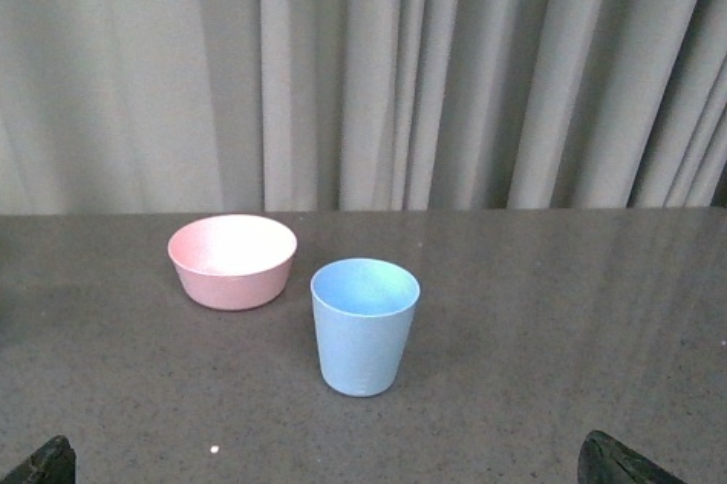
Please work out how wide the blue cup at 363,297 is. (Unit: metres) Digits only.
0.065
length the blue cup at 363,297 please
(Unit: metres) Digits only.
0.103
